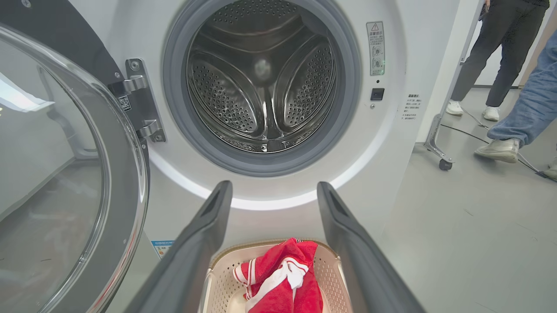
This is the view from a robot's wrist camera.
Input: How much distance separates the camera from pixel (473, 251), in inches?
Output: 24.9in.
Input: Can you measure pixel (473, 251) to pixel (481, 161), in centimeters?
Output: 72.2cm.
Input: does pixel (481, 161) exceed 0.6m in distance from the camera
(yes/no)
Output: Yes.
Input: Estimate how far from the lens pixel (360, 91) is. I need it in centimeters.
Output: 36.6cm.
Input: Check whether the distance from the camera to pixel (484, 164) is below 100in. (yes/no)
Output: Yes.
